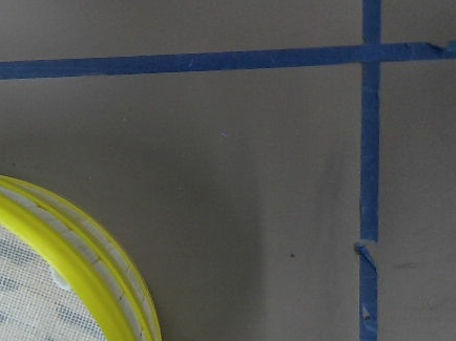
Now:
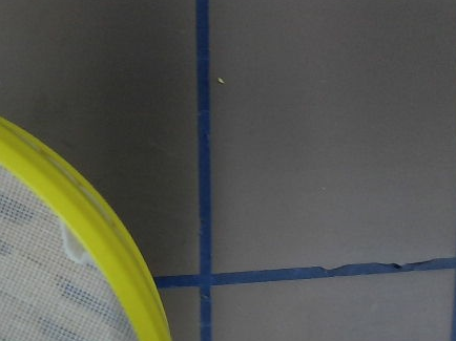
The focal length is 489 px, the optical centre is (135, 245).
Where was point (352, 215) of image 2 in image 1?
out of view
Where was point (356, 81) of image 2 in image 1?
out of view
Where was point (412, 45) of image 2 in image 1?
out of view
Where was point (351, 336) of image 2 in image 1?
out of view
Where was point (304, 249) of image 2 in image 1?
out of view
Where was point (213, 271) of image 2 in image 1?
out of view
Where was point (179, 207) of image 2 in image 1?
out of view
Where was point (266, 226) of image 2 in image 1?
out of view
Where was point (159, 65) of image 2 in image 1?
out of view
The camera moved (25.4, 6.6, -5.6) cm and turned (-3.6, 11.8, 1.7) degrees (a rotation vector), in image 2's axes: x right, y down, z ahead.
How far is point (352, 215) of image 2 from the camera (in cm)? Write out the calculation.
Same point in image 1: out of view, so can't triangulate
Depth ≈ 41.3 cm
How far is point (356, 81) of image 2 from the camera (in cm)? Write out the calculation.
Same point in image 1: out of view, so can't triangulate
Depth ≈ 39.6 cm
